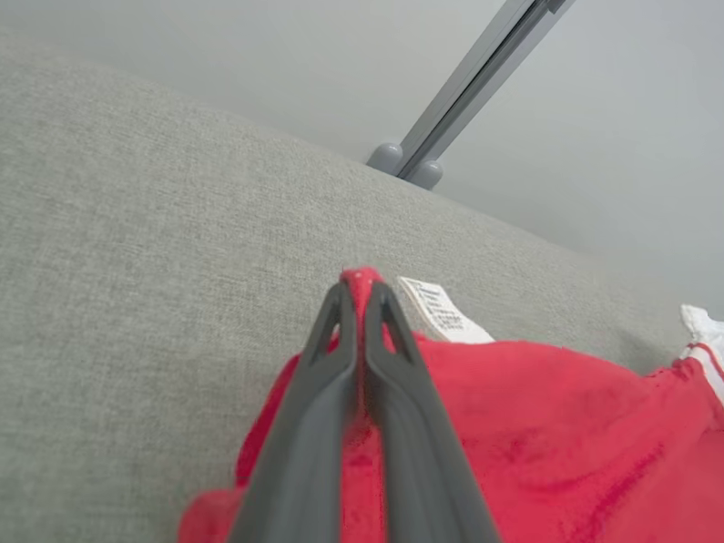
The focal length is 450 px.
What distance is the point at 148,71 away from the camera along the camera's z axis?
1.642ft

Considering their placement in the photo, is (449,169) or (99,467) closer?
(99,467)

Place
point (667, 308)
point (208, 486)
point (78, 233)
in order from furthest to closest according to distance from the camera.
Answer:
point (667, 308), point (78, 233), point (208, 486)

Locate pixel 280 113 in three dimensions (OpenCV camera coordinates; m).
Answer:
(-0.102, -0.199, 0.556)

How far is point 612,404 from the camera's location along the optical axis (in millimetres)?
215

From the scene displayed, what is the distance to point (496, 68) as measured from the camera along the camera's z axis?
538 mm

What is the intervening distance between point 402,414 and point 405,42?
515mm

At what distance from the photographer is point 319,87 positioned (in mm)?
533

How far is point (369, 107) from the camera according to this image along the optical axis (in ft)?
1.836

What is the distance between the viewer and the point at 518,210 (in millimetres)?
717

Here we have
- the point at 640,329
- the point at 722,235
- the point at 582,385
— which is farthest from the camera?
the point at 722,235

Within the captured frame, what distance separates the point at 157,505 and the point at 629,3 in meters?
0.622

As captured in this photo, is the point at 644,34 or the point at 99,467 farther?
the point at 644,34

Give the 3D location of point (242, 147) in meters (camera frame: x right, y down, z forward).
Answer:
(-0.067, -0.070, 0.248)

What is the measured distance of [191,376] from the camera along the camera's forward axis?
148mm

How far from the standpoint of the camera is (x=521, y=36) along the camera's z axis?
1.674 feet

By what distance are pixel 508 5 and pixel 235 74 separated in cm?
31.7

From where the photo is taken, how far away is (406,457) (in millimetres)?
65

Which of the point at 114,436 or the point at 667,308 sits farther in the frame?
the point at 667,308

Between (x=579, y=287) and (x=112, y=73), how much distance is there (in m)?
0.350

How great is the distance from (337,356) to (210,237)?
0.417 feet

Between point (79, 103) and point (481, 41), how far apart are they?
44.4 centimetres

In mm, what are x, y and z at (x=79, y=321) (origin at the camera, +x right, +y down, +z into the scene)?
(-90, 16, 141)
